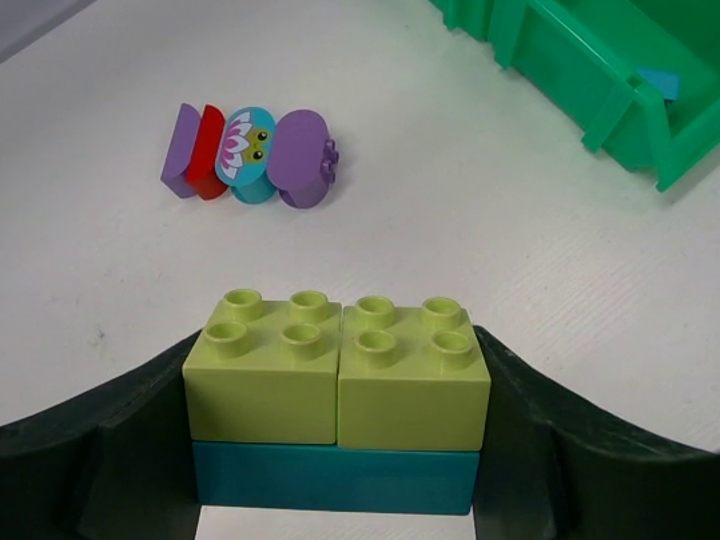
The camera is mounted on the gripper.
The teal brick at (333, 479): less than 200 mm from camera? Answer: Yes
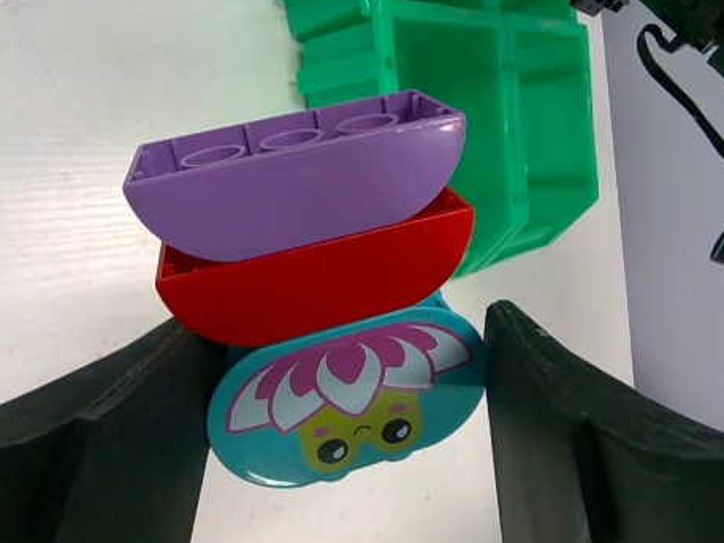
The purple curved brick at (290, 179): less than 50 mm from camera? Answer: No
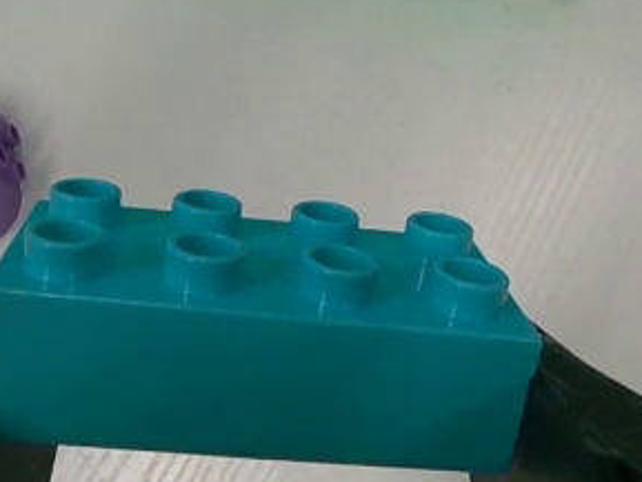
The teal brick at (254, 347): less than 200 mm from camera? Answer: Yes
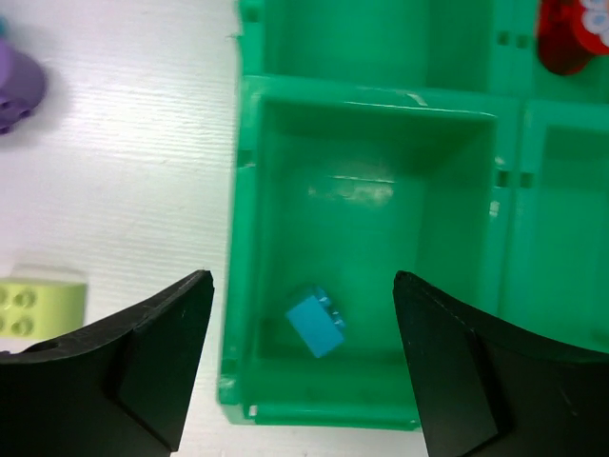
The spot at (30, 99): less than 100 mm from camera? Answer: No
